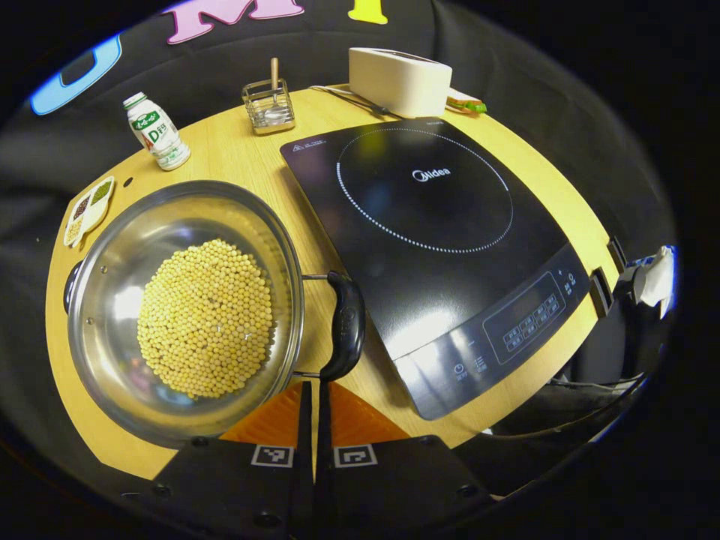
pixel (299, 96) depth value (m): 0.419
pixel (448, 344) camera distance (m): 0.160
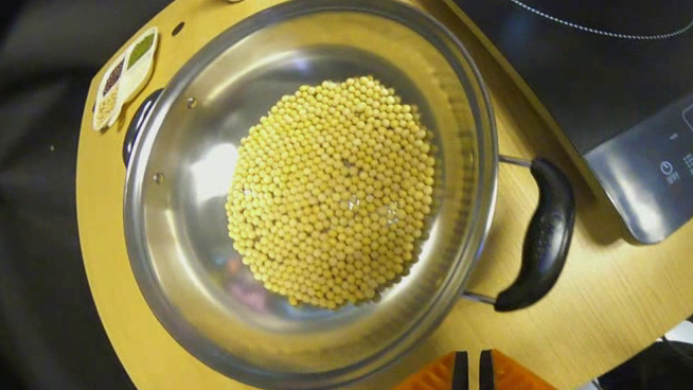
pixel (539, 128) depth value (m): 0.196
pixel (430, 42) camera distance (m): 0.180
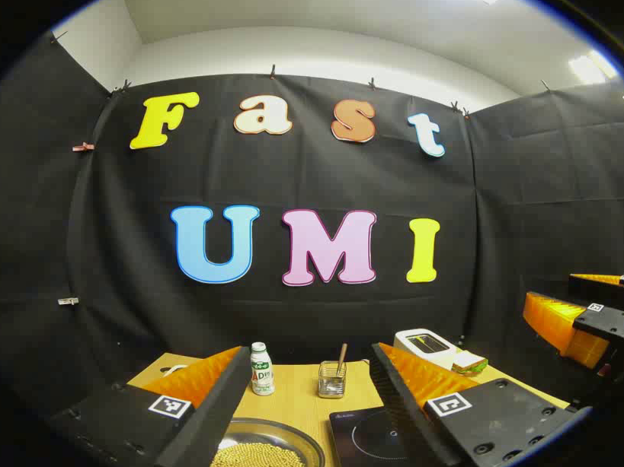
pixel (191, 217) depth value (m): 0.834
pixel (444, 76) camera distance (m): 1.066
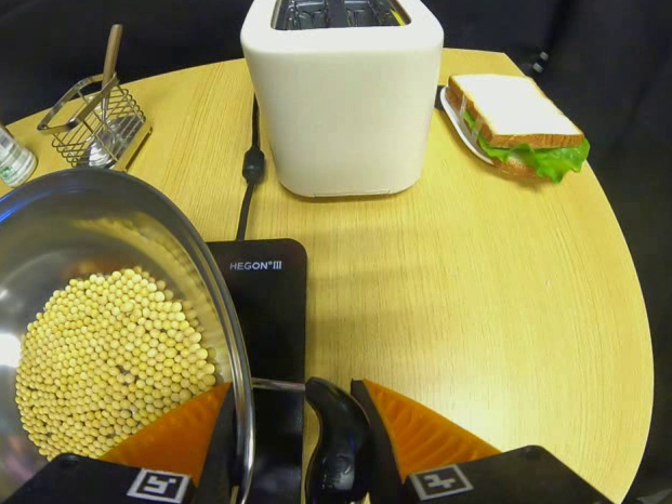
pixel (184, 91) depth value (m): 0.404
pixel (193, 116) camera distance (m): 0.372
